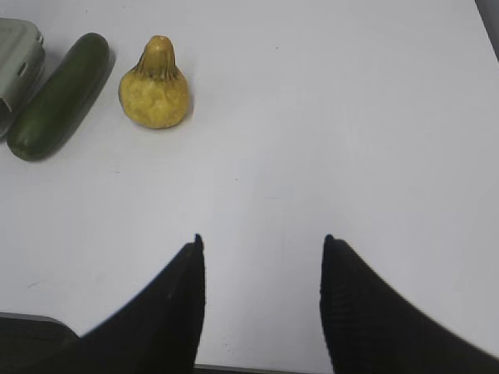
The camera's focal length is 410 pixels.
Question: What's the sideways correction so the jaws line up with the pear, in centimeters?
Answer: 9.6 left

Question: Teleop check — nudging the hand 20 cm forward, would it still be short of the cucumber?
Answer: Yep

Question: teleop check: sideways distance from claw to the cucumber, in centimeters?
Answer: 19.1 left

